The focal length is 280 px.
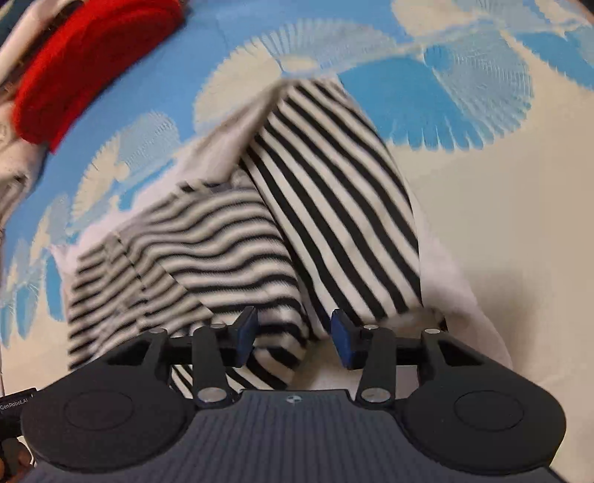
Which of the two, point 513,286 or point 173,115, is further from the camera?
point 173,115

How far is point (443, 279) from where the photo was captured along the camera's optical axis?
0.179m

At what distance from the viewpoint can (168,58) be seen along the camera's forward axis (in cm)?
44.6

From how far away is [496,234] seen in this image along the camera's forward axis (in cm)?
17.7

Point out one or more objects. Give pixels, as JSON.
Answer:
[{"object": "red cushion", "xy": [85, 63]}]

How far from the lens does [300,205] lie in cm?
22.3

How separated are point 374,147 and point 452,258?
4.37 inches

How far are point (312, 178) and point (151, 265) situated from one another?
0.177 m

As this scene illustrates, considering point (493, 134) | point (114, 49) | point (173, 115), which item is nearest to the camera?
point (493, 134)

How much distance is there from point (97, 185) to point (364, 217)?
1.512 ft

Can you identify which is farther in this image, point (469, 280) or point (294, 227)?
point (294, 227)

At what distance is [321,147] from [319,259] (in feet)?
0.325

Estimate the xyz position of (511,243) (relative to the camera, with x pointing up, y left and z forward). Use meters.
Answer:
(0.006, -0.167, 0.170)

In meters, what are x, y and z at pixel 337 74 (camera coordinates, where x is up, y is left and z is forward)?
(0.204, -0.045, 0.272)

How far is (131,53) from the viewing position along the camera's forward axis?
473 millimetres

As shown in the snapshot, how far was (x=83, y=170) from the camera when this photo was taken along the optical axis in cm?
43.7

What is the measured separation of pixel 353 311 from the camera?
190mm

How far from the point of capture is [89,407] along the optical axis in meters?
0.042
